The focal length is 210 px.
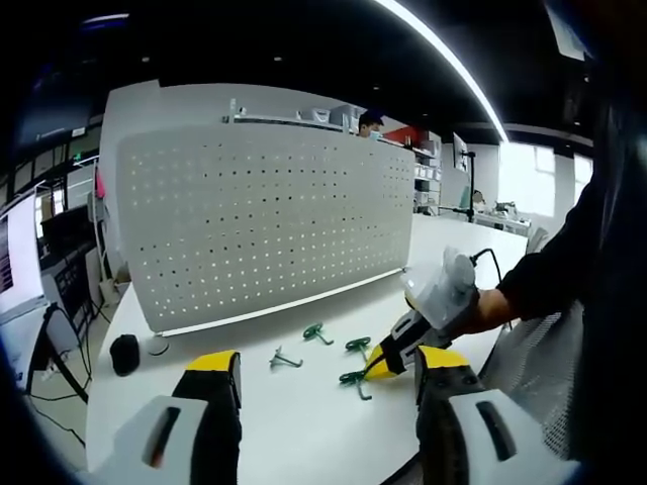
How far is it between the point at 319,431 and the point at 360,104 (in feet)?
13.74

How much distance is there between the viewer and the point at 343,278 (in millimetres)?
519

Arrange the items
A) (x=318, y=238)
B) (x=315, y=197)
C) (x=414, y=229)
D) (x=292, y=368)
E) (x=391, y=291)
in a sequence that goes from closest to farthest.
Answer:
(x=292, y=368) < (x=315, y=197) < (x=318, y=238) < (x=391, y=291) < (x=414, y=229)

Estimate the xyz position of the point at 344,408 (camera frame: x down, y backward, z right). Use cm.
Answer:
(20.0, -21.7, 2.3)

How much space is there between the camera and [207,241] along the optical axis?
1.071 ft

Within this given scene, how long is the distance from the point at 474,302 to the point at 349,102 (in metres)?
3.97

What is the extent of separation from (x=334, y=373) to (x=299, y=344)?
0.286ft

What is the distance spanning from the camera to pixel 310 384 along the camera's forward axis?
25.7 centimetres

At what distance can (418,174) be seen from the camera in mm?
3784

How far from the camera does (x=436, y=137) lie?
14.464 feet

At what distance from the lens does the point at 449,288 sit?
172 mm

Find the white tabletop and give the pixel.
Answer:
(152,389)

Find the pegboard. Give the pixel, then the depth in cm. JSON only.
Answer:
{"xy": [265, 224], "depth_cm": 37.8}

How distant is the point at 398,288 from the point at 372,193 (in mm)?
252

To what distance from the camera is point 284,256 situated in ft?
1.37

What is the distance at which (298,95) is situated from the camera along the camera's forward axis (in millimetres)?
2633

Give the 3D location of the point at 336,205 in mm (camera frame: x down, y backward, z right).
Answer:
(-97, -451, 22)

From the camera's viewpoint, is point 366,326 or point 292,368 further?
point 366,326

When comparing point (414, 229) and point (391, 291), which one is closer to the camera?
point (391, 291)
